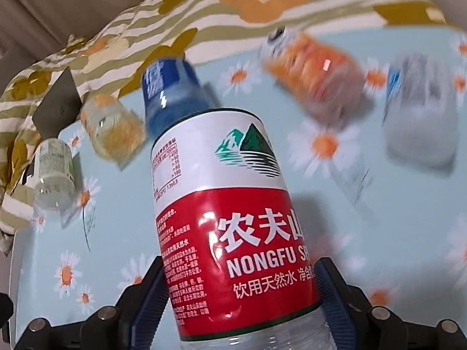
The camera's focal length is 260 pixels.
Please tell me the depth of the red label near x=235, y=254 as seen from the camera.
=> 8.6cm
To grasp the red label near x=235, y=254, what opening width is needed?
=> 5.7cm
